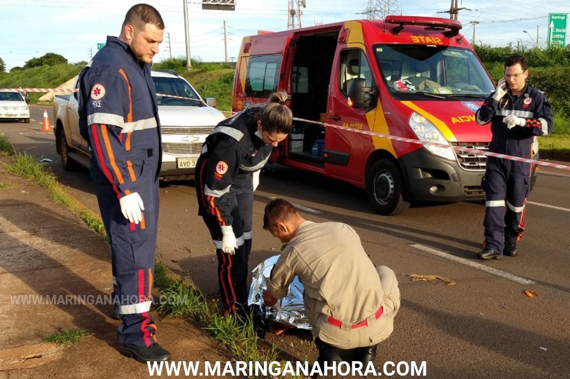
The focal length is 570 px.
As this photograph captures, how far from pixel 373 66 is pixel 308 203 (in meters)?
2.02

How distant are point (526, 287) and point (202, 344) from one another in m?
2.78

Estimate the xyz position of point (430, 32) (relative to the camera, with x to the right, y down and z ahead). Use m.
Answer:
(1.95, -2.11, 7.69)

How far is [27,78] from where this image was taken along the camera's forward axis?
65.1m

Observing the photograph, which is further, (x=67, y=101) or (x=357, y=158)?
(x=67, y=101)

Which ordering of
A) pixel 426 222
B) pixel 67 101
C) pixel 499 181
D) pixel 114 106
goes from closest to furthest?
pixel 114 106, pixel 499 181, pixel 426 222, pixel 67 101

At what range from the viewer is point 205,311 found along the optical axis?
368cm

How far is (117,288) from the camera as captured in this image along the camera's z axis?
334 cm

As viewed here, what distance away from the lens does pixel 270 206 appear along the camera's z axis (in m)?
3.25

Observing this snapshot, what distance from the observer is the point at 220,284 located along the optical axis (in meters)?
3.87

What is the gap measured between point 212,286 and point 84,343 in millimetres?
1390

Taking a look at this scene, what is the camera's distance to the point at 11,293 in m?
4.08

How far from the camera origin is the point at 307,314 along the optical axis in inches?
128

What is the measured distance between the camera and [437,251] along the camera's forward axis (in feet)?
18.5

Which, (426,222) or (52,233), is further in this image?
(426,222)

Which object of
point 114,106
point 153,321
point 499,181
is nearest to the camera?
point 114,106

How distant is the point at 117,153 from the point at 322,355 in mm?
1564

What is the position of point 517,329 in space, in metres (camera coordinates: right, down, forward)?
(1.57, 0.95, 3.87)

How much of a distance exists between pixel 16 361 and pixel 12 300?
903 millimetres

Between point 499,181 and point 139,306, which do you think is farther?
point 499,181

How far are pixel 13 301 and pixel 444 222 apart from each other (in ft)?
15.4

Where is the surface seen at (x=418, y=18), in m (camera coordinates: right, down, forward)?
(1.76, -2.24, 7.53)

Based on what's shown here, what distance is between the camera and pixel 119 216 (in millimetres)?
3217
